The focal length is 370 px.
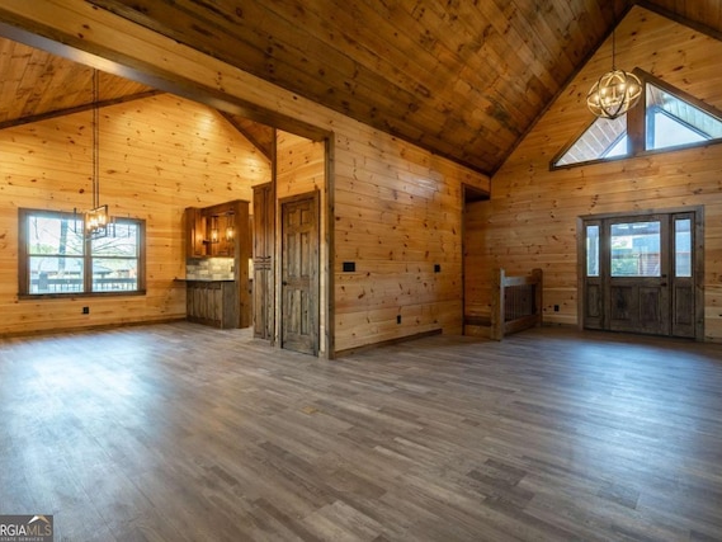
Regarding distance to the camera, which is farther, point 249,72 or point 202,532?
point 249,72

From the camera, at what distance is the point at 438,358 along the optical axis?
4.69 m

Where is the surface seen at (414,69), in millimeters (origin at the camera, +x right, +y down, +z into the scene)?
(695, -2596, 4776)

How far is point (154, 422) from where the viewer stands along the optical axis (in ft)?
9.17

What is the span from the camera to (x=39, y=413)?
3.03 meters

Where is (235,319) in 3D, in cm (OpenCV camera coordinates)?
(-251, 97, 764)

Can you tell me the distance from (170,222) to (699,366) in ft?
30.9

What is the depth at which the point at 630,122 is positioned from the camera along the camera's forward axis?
20.3 feet

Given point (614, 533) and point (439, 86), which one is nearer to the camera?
point (614, 533)

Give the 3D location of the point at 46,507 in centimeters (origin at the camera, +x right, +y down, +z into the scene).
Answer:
(-145, 109, 180)

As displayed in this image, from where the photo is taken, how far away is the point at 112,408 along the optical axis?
3.11 metres

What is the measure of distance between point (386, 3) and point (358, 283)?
10.5 feet

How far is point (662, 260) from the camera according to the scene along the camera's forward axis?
5.89m

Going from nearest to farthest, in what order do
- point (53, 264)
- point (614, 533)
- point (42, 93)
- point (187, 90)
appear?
point (614, 533), point (187, 90), point (42, 93), point (53, 264)

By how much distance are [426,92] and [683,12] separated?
4.19 meters

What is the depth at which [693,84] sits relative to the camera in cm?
554

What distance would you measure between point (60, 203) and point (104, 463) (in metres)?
6.76

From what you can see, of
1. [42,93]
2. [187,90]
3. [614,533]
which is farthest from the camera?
[42,93]

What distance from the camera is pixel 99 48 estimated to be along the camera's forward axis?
2.95 metres

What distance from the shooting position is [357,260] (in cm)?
511

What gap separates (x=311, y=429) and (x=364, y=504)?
931 millimetres

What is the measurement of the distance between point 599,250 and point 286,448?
6.49 m

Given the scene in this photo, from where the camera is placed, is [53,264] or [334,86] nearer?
[334,86]
